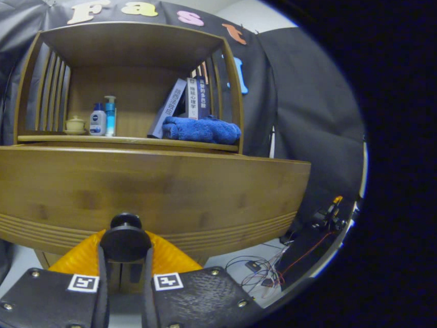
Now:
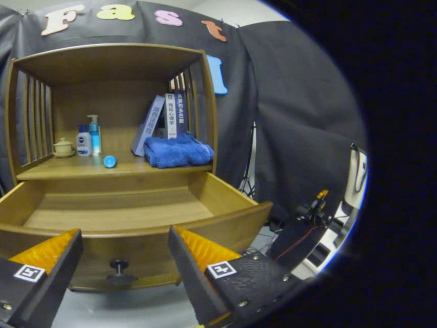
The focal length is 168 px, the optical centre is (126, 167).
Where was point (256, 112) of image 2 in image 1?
[275, 116]
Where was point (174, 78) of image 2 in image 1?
[196, 69]
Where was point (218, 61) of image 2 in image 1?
[239, 61]
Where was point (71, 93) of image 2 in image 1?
[91, 75]
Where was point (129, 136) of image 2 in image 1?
[146, 122]
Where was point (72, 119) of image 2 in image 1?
[88, 100]
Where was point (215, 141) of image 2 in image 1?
[240, 119]
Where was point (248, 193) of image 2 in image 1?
hidden
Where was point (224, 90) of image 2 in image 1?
[245, 89]
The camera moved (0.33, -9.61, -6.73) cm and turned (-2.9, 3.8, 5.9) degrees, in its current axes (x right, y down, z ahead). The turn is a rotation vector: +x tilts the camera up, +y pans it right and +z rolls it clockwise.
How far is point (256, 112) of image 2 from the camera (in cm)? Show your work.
Same point in image 1: (275, 116)
Lens distortion: too large to triangulate
Depth by eye ≈ 85.6 cm
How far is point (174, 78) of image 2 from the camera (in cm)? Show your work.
Same point in image 1: (196, 69)
Lens distortion: too large to triangulate
Depth by eye ≈ 59.9 cm
